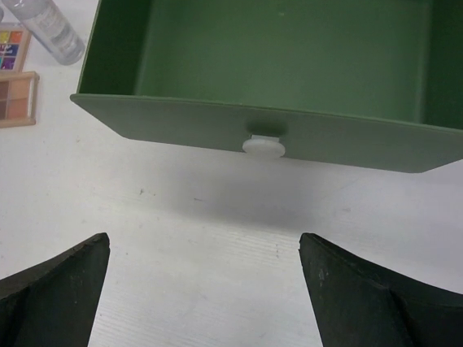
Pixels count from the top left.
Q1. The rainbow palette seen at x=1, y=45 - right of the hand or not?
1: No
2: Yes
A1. 1

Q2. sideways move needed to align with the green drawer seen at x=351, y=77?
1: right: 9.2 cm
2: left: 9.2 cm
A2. 1

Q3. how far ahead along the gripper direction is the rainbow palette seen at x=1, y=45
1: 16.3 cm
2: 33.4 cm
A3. 2

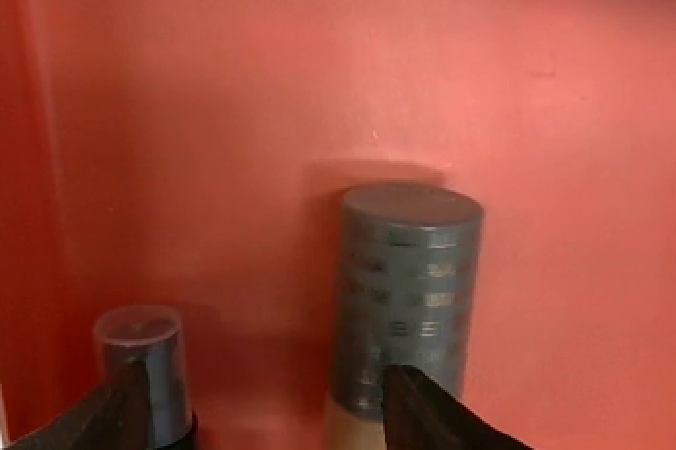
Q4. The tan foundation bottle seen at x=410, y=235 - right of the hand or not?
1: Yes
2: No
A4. 1

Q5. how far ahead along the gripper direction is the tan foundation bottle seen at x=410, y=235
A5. 2.3 cm

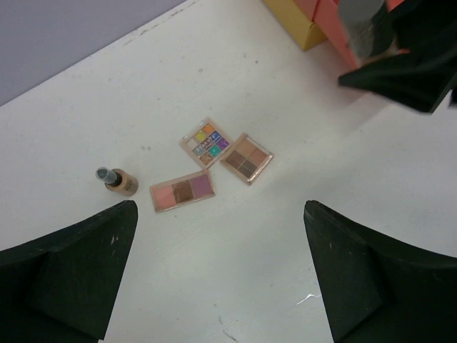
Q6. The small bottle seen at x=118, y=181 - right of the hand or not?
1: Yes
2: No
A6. 2

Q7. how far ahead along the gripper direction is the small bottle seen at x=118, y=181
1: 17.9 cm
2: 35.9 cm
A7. 1

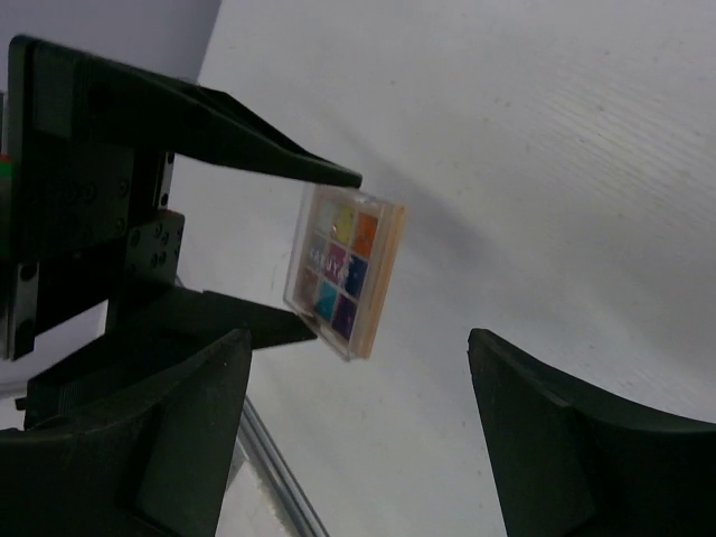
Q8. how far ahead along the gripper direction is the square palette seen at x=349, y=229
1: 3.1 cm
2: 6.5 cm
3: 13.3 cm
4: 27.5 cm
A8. 2

